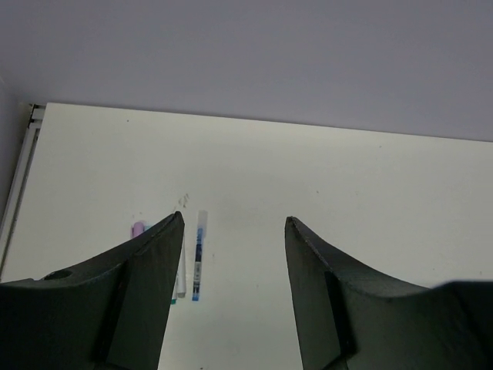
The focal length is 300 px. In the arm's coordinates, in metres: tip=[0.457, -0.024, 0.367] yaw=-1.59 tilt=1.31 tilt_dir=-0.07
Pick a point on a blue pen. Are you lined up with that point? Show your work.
Blue pen: at (202, 215)
Where the gripper would land, going straight down: (197, 290)
Offset right in the image ~ 0.000 m
Offset up in the image ~ 0.120 m
Image right, in the arm's axes = (cos(yaw), sin(yaw)) = (cos(-1.59), sin(-1.59)) = (-0.019, -1.000)
Image up, in the arm's axes = (-sin(yaw), cos(yaw)) = (1.000, -0.019)
Move = offset right * image right + offset up * image up = 0.000 * (-0.019, -1.000) + 0.120 * (1.000, -0.019) = (0.120, -0.002) m
New position = tip + move = (0.457, -0.024) + (0.120, -0.002) = (0.577, -0.026) m
Distance to move = sqrt(0.120**2 + (-0.002)**2) = 0.120 m
Lined up (within 0.02 m)? 0.120 >= 0.02, so no
